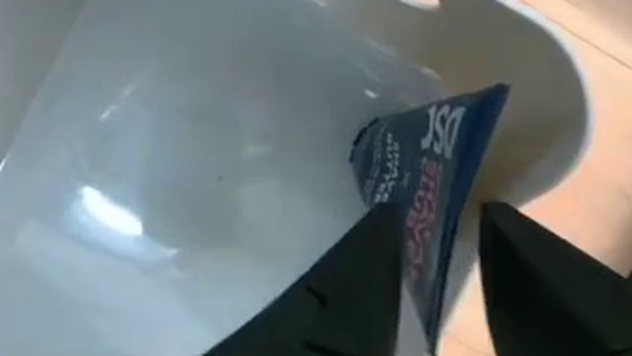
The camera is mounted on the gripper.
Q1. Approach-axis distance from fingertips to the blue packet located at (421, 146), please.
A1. ~0.9 inches

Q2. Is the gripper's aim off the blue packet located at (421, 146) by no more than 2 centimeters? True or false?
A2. true

